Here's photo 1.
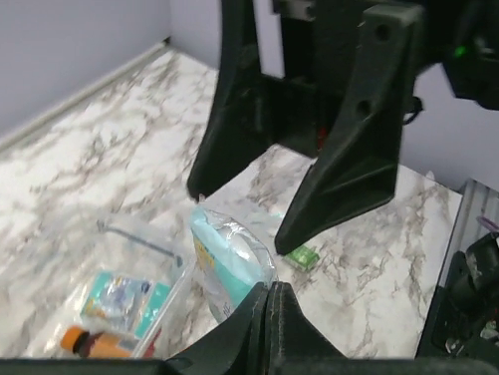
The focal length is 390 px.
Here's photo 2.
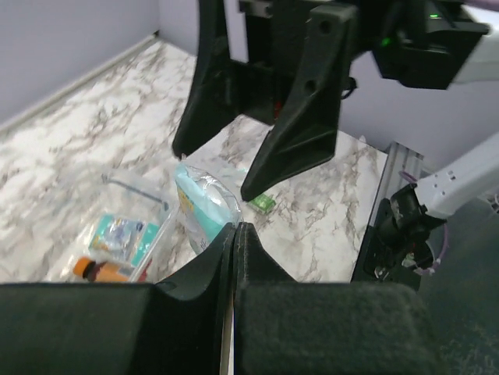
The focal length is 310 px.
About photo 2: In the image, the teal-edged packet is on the left.
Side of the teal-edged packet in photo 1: left.
